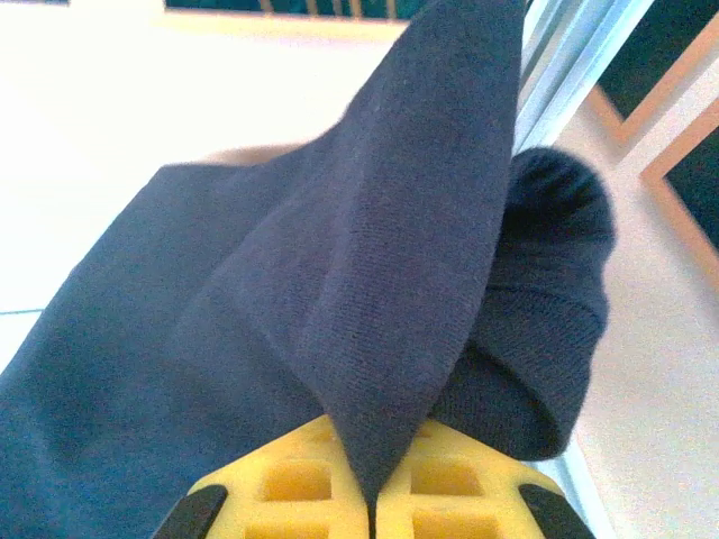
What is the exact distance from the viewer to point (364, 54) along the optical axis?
0.890ft

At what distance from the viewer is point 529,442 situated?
91 mm

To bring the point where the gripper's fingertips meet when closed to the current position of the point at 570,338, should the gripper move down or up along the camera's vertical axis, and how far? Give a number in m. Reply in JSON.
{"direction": "up", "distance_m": 0.021}

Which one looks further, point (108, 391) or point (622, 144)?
point (622, 144)

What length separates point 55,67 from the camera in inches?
9.44

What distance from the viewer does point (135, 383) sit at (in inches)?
6.98

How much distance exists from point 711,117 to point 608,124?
0.198ft

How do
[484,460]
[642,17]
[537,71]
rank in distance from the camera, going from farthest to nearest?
[537,71]
[642,17]
[484,460]

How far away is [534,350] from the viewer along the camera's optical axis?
0.298 ft

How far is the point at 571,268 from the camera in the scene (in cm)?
9.7

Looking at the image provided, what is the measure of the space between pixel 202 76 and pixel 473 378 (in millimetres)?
248

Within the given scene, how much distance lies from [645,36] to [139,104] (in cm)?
29.1

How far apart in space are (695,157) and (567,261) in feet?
0.594

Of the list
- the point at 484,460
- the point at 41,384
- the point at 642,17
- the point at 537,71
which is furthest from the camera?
the point at 537,71

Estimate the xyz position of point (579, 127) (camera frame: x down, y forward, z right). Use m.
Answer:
(-0.095, 0.284, 0.142)

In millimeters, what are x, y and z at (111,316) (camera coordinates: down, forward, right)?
(18, 190, -107)

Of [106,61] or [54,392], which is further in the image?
[106,61]

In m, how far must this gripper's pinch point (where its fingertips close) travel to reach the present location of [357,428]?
0.029

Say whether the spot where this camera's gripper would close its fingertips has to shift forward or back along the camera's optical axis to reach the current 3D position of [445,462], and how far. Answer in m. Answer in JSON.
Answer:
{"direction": "back", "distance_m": 0.024}

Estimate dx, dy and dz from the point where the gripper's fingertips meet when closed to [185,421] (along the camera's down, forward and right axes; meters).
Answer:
(0.020, 0.070, -0.066)

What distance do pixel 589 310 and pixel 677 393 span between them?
192 millimetres

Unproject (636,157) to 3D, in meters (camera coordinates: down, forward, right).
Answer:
(-0.066, 0.250, 0.158)

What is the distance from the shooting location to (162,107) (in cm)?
27.3

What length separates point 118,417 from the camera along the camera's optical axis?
0.563 feet

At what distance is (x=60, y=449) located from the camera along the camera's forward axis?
0.166 metres

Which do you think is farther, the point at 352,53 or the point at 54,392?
the point at 352,53

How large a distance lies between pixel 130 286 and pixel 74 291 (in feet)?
0.079
